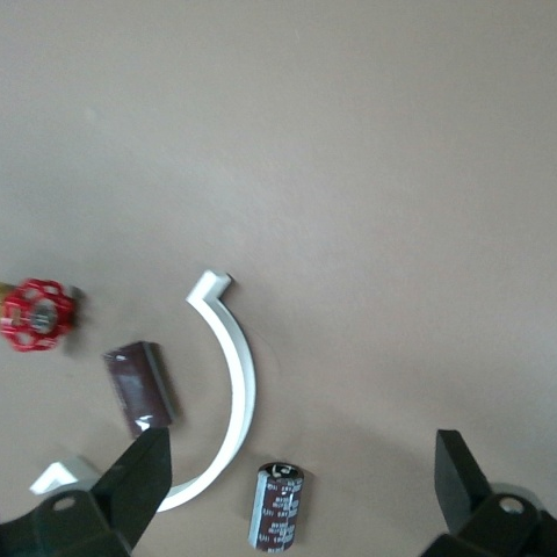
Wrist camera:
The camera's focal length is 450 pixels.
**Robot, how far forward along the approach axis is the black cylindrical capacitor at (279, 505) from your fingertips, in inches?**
4.6

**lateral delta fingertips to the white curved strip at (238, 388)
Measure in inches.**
left 2.0

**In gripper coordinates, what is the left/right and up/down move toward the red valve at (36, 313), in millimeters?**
left 188; up 30

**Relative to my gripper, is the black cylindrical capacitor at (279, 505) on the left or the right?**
left

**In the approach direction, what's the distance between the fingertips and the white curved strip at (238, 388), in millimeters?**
126

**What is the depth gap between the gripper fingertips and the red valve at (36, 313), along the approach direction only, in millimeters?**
139

